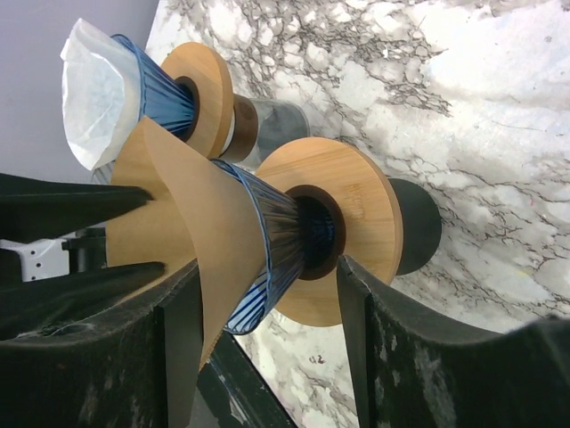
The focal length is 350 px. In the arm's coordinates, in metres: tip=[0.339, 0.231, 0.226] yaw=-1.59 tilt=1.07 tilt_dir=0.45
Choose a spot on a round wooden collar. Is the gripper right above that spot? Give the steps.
Round wooden collar: pixel (194, 61)
Where the gripper would land: (418, 244)
Offset right in the image ≈ -0.148 m
Offset up in the image ≈ 0.158 m
Image right, in the arm's axes = (cos(yaw), sin(yaw)) = (cos(-1.59), sin(-1.59)) = (-0.019, -1.000)
Image up, in the arm's axes = (-sin(yaw), cos(yaw)) = (1.000, -0.019)
Move = offset right × image right + offset up × image up = -0.148 × (-0.019, -1.000) + 0.158 × (1.000, -0.019) = (0.161, 0.145) m
Target = tip + move = (0.339, 0.231) + (0.161, 0.145) = (0.500, 0.376) m
Length of the move = √(0.161² + 0.145²) = 0.217 m
Lined up (within 0.02 m)? 0.217 ≥ 0.02, so no
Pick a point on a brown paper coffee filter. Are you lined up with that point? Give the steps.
Brown paper coffee filter: pixel (200, 216)
Where the gripper would land: (418, 244)
Offset right in the image ≈ -0.013 m
Offset up in the image ≈ 0.019 m
Image right, in the arm's axes = (cos(yaw), sin(yaw)) = (cos(-1.59), sin(-1.59)) = (-0.019, -1.000)
Image up, in the arm's axes = (-sin(yaw), cos(yaw)) = (1.000, -0.019)
Move = offset right × image right + offset up × image up = -0.013 × (-0.019, -1.000) + 0.019 × (1.000, -0.019) = (0.019, 0.013) m
Target = tip + move = (0.339, 0.231) + (0.019, 0.013) = (0.358, 0.244) m
Length of the move = √(0.019² + 0.013²) = 0.023 m
Lined up (within 0.02 m)? 0.023 ≥ 0.02, so no
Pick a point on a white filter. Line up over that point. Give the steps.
White filter: pixel (111, 84)
Where the gripper would land: (418, 244)
Offset right in the image ≈ -0.142 m
Offset up in the image ≈ 0.115 m
Image right, in the arm's axes = (cos(yaw), sin(yaw)) = (cos(-1.59), sin(-1.59)) = (-0.019, -1.000)
Image up, in the arm's axes = (-sin(yaw), cos(yaw)) = (1.000, -0.019)
Move = offset right × image right + offset up × image up = -0.142 × (-0.019, -1.000) + 0.115 × (1.000, -0.019) = (0.118, 0.140) m
Target = tip + move = (0.339, 0.231) + (0.118, 0.140) = (0.457, 0.371) m
Length of the move = √(0.118² + 0.140²) = 0.183 m
Lined up to begin with (within 0.02 m)? 0.183 ≥ 0.02, so no
